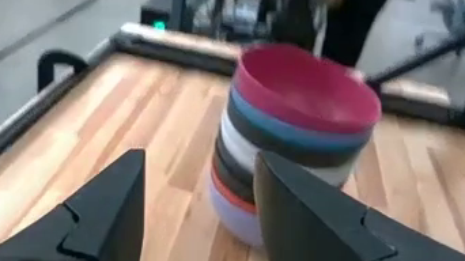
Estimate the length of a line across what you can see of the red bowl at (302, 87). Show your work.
Physical size ≈ 14.2 cm
Opposite edges: (240, 63), (376, 120)
Apparent size = √((376 − 240)² + (120 − 63)²) = 147 px
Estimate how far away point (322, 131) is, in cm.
39.4
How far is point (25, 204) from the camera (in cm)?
55.4
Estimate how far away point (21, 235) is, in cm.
6.5
